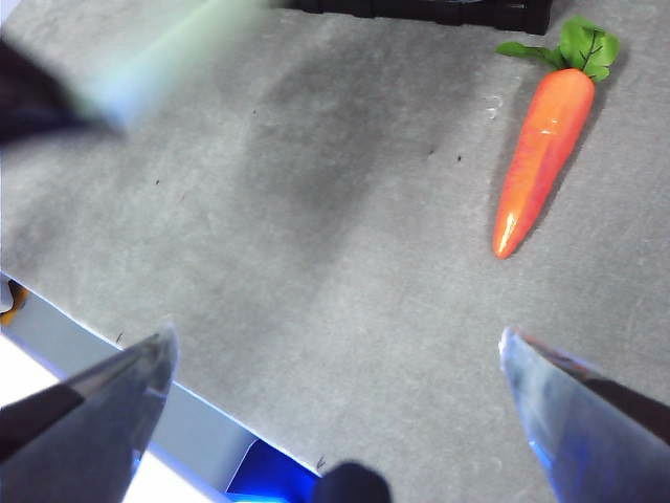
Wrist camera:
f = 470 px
Need the left-right offset of the carrot at (544, 157) wrt the fingertips.
right by 13.7 centimetres
What is the remaining forward travel for the fingers to reach the carrot at (544, 157)?
20.7 centimetres
